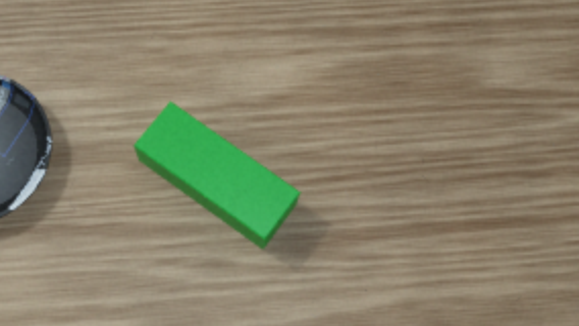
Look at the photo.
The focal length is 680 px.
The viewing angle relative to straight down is 20 deg.
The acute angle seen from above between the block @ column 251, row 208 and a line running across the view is 35 deg.
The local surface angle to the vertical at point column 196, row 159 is 90 deg.
